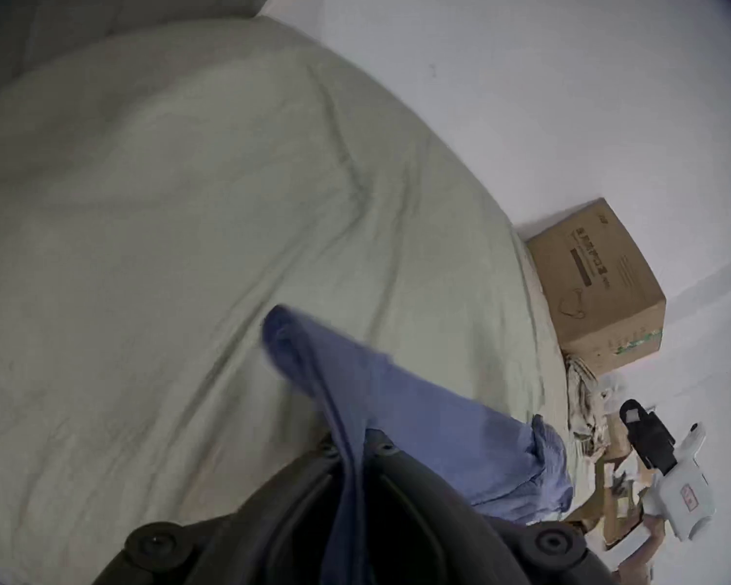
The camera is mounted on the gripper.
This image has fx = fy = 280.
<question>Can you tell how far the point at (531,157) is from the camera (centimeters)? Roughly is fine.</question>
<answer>93 cm</answer>
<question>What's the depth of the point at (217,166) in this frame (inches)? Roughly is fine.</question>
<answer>8 in</answer>
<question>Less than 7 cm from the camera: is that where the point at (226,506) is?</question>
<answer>no</answer>
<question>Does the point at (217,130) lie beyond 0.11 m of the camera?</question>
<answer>yes</answer>
